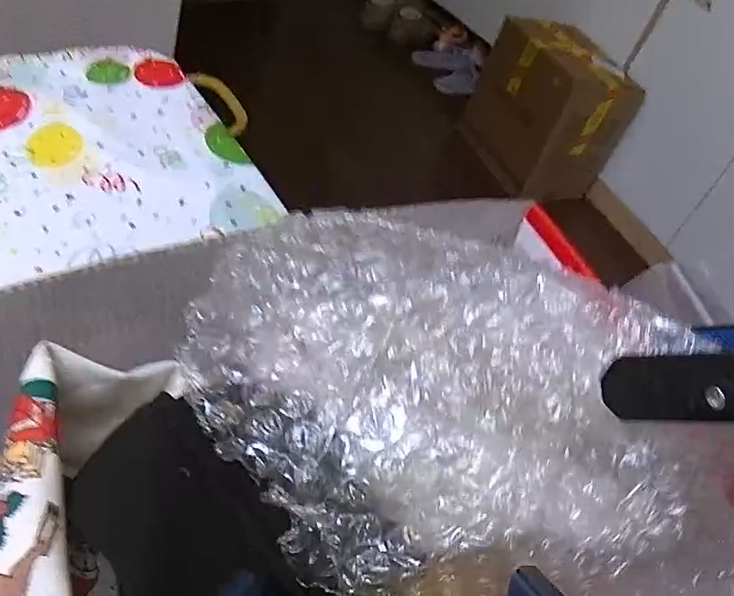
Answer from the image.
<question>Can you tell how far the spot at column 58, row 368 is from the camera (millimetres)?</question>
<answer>Somewhere near 191 millimetres.</answer>
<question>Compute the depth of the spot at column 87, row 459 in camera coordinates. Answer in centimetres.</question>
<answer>It's about 19.4 centimetres away.</answer>
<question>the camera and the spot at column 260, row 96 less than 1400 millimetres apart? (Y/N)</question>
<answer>N.</answer>
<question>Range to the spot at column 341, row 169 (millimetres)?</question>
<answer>1688 millimetres.</answer>
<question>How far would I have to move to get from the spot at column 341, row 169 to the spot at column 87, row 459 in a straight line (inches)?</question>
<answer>Somewhere around 60.7 inches.</answer>
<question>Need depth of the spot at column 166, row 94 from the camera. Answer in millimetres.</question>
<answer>It's 457 millimetres away.</answer>
